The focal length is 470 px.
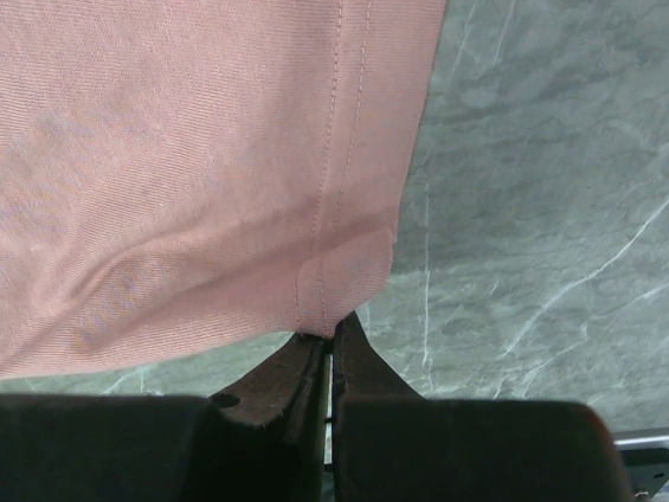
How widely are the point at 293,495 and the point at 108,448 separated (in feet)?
0.123

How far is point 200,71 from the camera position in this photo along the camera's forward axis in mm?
115

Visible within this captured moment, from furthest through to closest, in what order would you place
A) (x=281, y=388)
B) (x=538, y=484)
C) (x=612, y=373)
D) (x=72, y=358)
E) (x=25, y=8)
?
(x=612, y=373)
(x=72, y=358)
(x=25, y=8)
(x=281, y=388)
(x=538, y=484)

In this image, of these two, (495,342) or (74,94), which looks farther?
(495,342)

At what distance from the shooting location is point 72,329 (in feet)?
0.513

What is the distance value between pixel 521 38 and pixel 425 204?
0.053 m

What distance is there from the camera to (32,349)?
0.161 meters

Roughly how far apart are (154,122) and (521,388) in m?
0.191

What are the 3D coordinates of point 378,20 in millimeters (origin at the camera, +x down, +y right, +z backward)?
(-55, 11, -112)

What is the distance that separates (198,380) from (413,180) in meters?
0.122

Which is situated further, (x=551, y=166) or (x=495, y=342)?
(x=495, y=342)

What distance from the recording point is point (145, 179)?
0.426 ft

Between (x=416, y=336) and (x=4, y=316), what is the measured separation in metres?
0.145

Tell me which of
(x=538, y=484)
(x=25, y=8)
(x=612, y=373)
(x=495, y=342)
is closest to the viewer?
(x=538, y=484)

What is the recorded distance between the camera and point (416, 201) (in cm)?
14.5

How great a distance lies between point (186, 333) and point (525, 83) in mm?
128

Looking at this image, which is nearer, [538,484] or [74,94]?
[538,484]

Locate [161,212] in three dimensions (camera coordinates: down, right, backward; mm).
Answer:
(-11, -50, -137)

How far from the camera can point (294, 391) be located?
0.081 metres

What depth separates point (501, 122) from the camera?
0.130 metres

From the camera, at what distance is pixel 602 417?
0.237 meters

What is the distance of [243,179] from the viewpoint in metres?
0.134

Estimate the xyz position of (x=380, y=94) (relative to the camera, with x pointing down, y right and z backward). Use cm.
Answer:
(-4.1, 1.2, -12.3)
